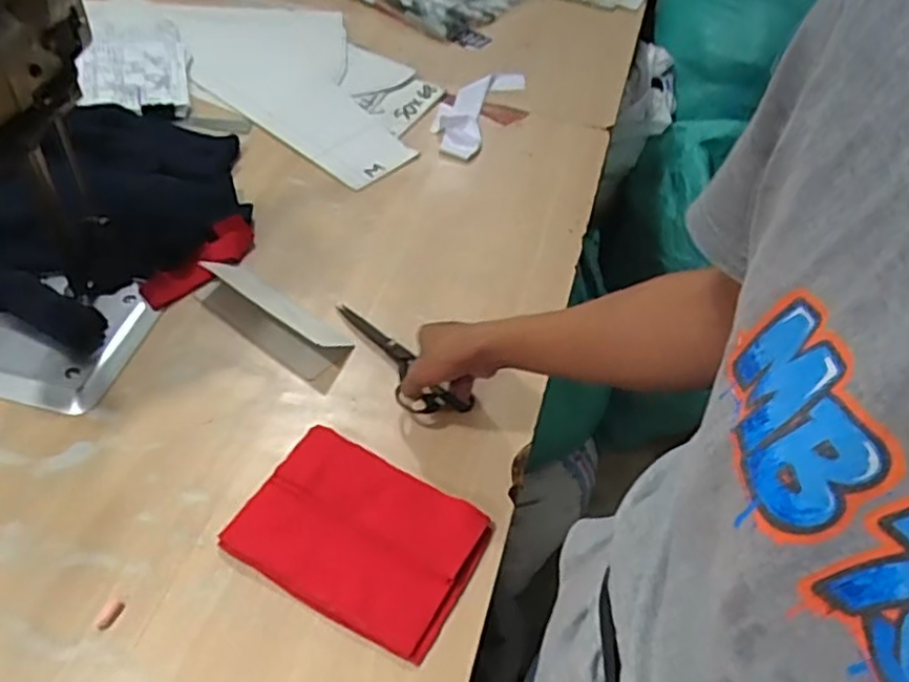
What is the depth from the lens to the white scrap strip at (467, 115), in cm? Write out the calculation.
Edges: (516, 73), (454, 158)
Real size across the view ~ 17.9 cm
Size in pixels = sqrt((516 - 454)**2 + (158 - 73)**2) = 105 px
Focal length ~ 720 px
Distance from the camera = focal length * real size / size in pixels = 720 * 17.9 / 105 = 122.7 cm
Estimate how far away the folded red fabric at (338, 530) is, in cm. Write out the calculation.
Edges: (259, 487), (459, 598)
Real size across the view ~ 22.1 cm
Size in pixels = sqrt((459 - 259)**2 + (598 - 487)**2) = 229 px
Distance from the camera = focal length * real size / size in pixels = 720 * 22.1 / 229 = 69.5 cm
